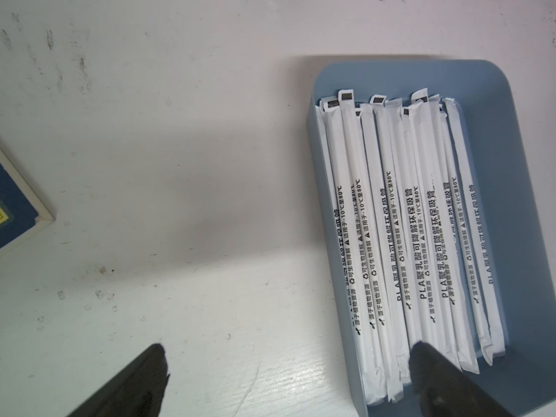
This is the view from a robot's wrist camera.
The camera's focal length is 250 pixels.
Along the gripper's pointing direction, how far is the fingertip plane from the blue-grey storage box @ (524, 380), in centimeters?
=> 6.8 cm
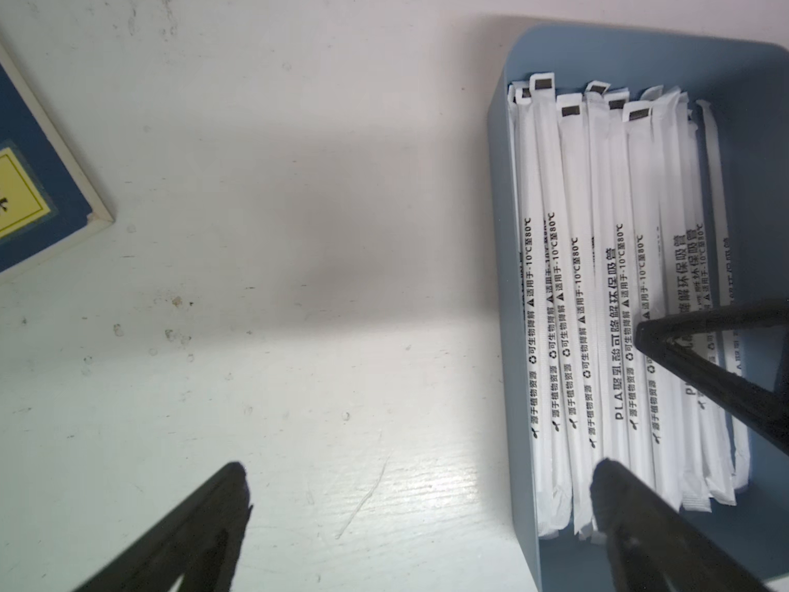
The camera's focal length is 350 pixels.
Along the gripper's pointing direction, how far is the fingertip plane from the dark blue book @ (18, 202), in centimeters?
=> 8.5 cm
